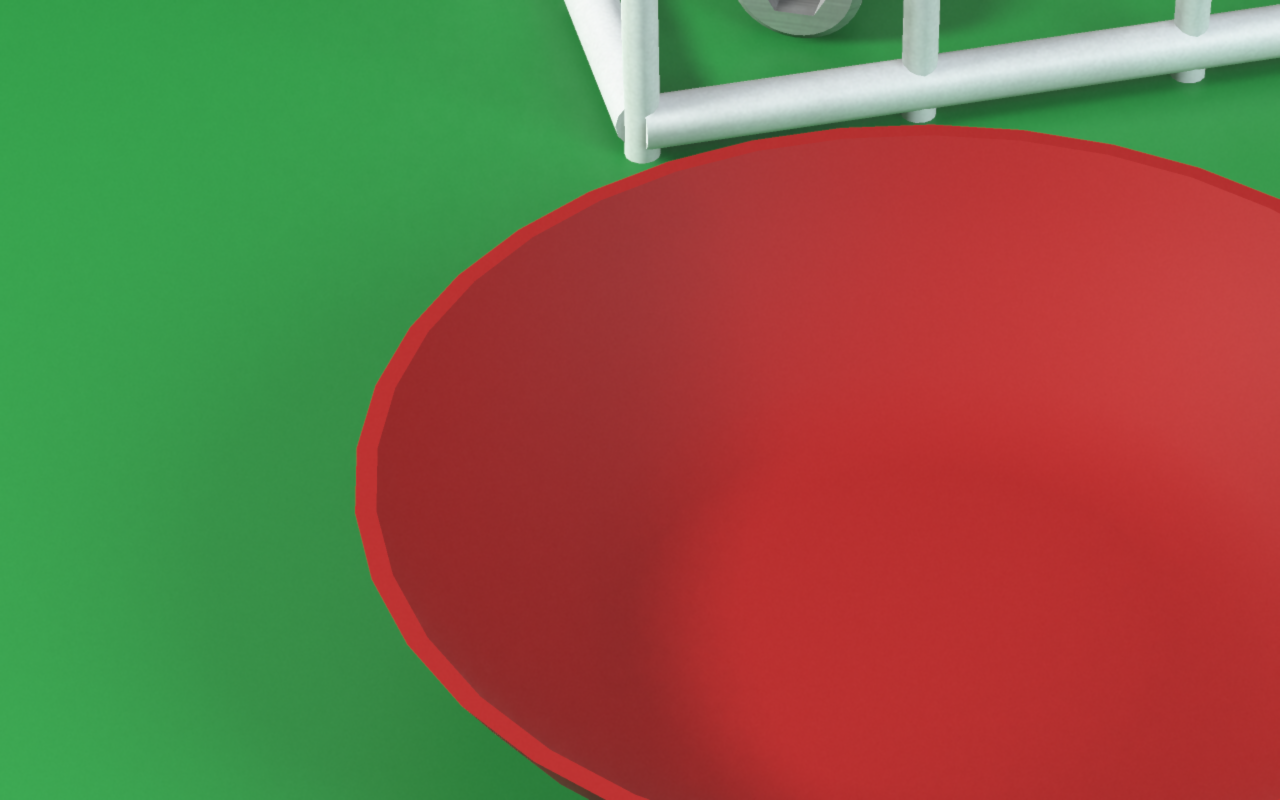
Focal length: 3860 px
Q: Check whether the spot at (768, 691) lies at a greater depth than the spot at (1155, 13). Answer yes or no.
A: no
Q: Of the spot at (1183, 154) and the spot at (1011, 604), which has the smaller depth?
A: the spot at (1011, 604)
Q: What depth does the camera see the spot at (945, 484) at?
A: 59.2 cm
